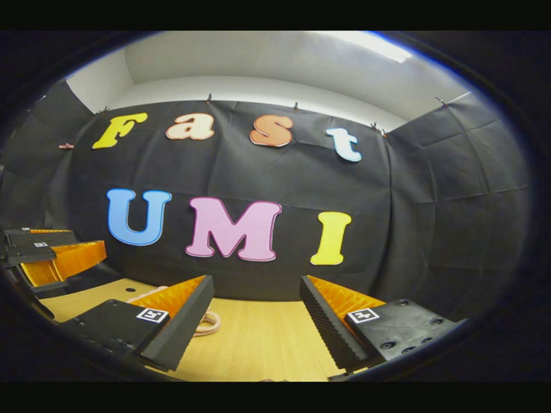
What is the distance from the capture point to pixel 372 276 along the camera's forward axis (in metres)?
0.806

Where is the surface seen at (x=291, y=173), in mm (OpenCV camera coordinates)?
(72, -162, 738)

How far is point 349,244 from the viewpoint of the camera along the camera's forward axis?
779 mm

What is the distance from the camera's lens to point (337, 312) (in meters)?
0.078

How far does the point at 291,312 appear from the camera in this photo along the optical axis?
2.071 feet

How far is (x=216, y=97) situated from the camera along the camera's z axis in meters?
0.769

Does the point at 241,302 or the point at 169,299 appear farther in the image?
the point at 241,302

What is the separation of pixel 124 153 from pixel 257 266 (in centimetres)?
86.4

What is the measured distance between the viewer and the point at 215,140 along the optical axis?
683 mm

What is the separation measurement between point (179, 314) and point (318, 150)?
2.765ft

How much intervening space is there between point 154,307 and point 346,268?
0.879 metres

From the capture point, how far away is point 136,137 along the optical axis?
538mm

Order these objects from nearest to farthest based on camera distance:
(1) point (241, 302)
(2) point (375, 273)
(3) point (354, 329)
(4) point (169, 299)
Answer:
(3) point (354, 329) < (4) point (169, 299) < (1) point (241, 302) < (2) point (375, 273)

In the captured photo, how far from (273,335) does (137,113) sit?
1.287 metres

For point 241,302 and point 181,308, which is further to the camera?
point 241,302

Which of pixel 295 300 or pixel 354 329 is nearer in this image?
pixel 354 329

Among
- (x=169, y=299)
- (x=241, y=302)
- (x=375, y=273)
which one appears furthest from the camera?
(x=375, y=273)

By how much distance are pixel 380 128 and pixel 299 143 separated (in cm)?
83.7

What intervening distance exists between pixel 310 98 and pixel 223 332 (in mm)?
1456

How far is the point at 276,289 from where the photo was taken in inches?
27.79

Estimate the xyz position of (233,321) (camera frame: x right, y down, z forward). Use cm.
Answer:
(-14.6, 49.7, 50.6)

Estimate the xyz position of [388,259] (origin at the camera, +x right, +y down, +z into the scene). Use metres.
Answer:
(0.663, 0.319, 0.779)

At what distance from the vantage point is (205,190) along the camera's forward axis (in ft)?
2.173
